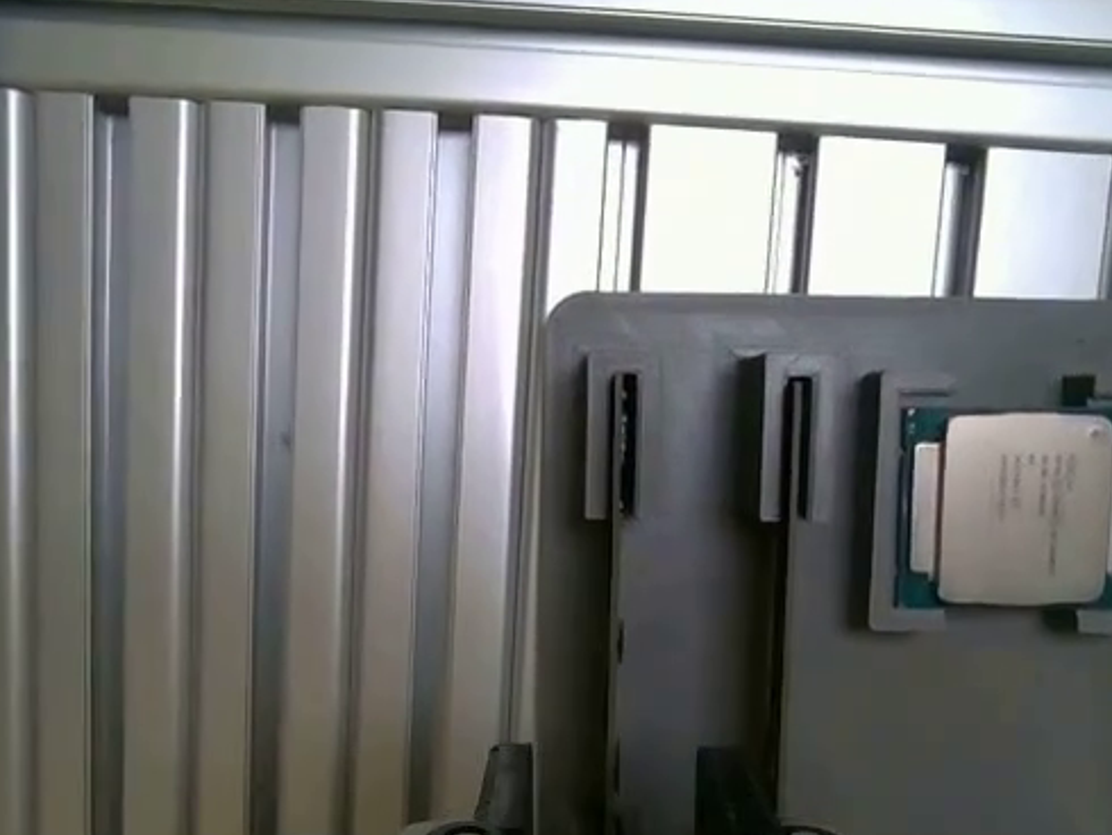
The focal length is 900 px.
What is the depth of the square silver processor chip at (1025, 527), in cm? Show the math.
Physical span: about 4.2 cm
Edges: (1025, 414), (1025, 604)
Span in pixels = 604 - 414 = 190 px
Depth = focal length * physical span / span in pixels = 900 * 4.2 / 190 = 19.9 cm
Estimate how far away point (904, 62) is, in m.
0.207
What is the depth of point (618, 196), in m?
0.210
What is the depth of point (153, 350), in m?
0.213
